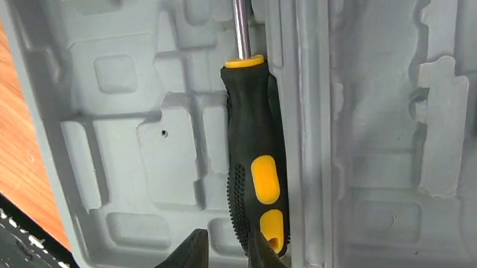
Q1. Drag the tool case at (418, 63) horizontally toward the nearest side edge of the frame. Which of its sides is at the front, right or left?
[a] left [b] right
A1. b

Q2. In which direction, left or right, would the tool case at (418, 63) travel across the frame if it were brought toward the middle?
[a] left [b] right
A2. a

